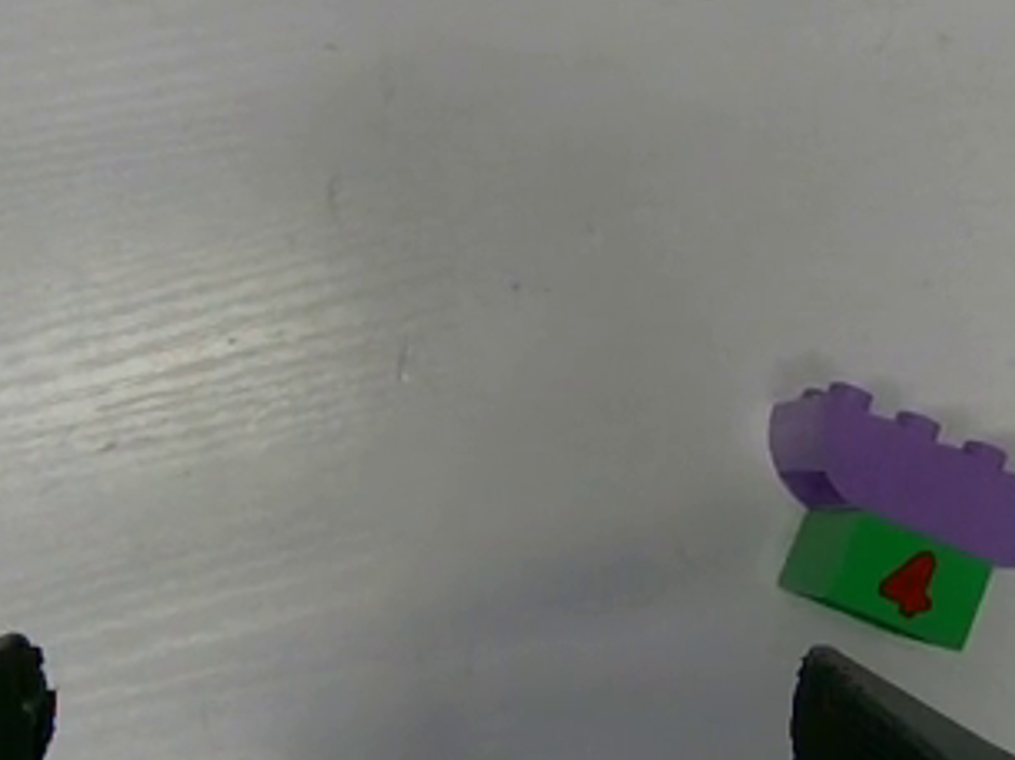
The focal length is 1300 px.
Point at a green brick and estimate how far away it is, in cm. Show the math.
Pixel: (847, 555)
Opposite edges: (797, 541), (977, 610)
Size in pixels = √((977 - 797)² + (610 - 541)²) = 193 px
Physical size ≈ 3.9 cm
Distance = focal length × physical size / size in pixels = 1300 × 3.9 / 193 = 26.3 cm
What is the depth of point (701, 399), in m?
0.292
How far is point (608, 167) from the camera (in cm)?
28.9
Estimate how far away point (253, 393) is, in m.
0.285
